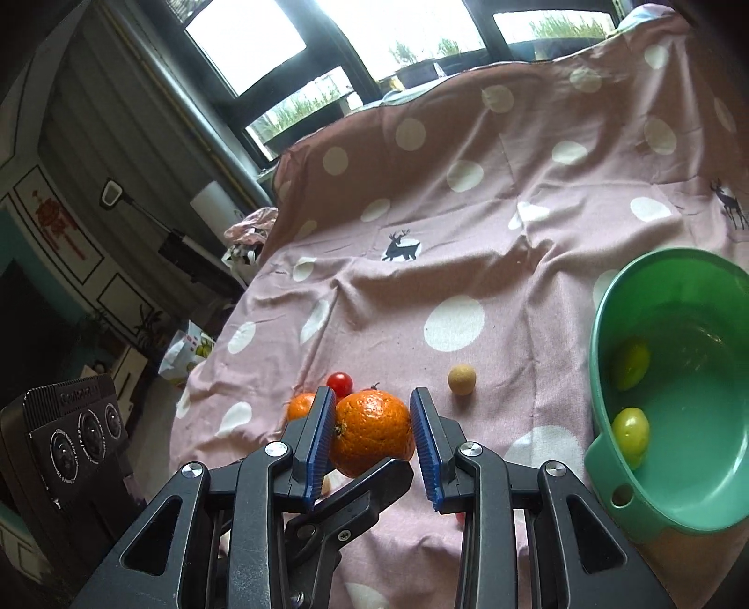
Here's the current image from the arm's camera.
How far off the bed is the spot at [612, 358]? Its height is 32 millimetres.
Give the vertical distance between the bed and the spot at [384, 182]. Its height is 31 millimetres.
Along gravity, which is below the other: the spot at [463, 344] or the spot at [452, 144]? It's the spot at [463, 344].
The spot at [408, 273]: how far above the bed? Its height is 26 millimetres.
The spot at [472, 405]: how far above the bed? Its height is 0 millimetres.
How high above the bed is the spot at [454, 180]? Its height is 25 millimetres.
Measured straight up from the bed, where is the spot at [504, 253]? Its height is 32 millimetres.
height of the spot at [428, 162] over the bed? It's 47 millimetres up.
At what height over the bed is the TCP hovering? I'd estimate 131 millimetres.
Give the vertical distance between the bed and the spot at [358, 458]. It's 135 millimetres up.
